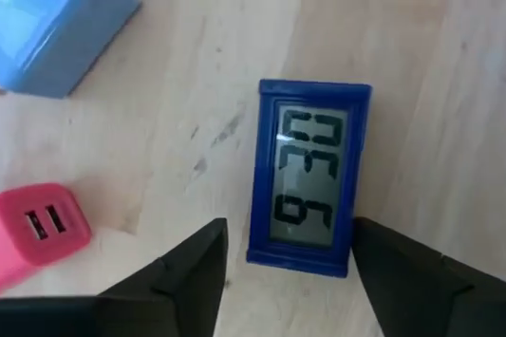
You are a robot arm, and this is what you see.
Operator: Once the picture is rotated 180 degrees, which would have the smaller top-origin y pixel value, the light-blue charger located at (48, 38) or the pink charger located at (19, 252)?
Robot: The pink charger.
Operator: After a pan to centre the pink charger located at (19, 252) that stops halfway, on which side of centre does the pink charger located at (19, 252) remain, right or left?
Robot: Left.
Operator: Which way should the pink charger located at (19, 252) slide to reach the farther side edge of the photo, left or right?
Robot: Right.
